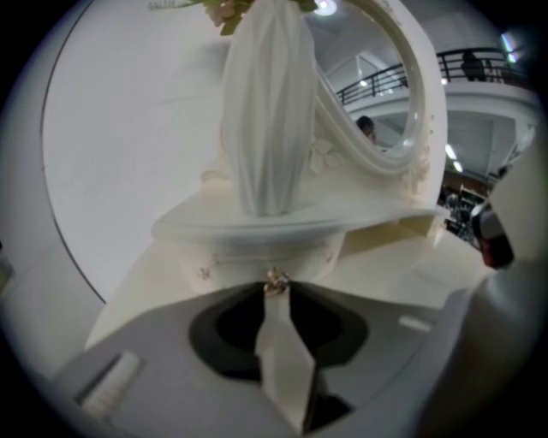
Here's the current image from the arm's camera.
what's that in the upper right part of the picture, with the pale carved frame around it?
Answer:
that's a mirror on a white dressing table.
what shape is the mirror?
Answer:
it looks oval, with a rounded frame.
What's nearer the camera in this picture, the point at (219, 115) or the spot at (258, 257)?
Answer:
the spot at (258, 257)
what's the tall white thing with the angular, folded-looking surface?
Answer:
a vase
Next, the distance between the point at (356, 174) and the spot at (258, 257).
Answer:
24.9 cm
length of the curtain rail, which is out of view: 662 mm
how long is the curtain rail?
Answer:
the curtain rail is 662 mm long.
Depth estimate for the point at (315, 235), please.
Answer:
9.1 cm
